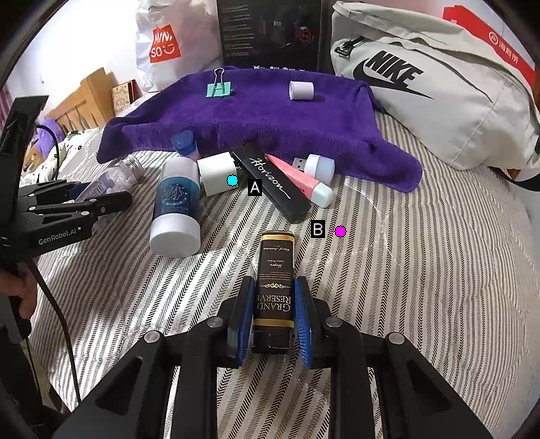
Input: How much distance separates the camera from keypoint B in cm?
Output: about 14.8cm
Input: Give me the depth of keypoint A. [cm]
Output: about 16.3cm
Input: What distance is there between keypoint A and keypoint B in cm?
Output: about 9.3cm
